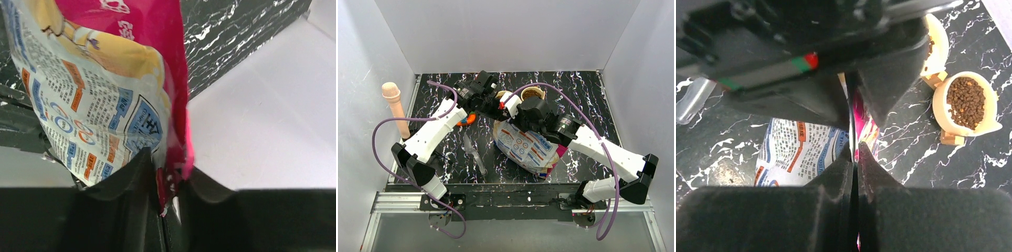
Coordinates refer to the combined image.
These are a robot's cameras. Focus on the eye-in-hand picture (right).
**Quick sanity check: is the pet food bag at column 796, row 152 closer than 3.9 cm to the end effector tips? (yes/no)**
No.

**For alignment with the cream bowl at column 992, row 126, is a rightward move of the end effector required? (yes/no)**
Yes.

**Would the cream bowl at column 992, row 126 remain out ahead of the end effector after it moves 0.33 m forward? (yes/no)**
No.

